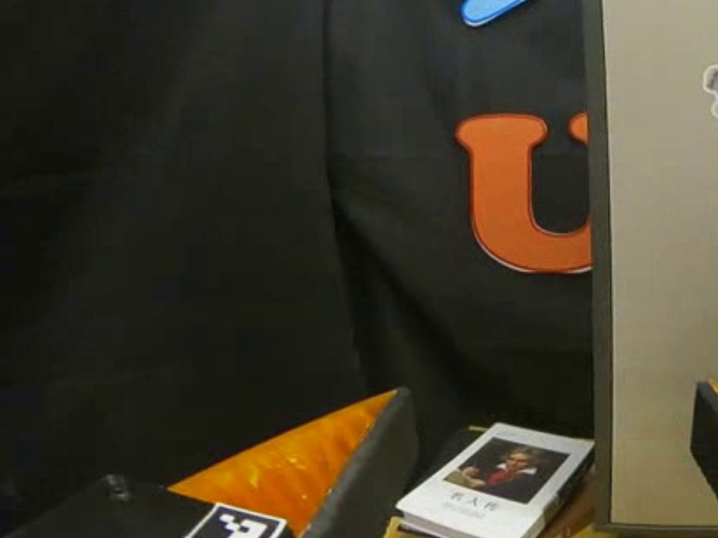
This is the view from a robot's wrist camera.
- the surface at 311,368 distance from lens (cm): 97
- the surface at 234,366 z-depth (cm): 87
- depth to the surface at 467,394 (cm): 107
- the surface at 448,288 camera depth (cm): 99
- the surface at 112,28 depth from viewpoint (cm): 64
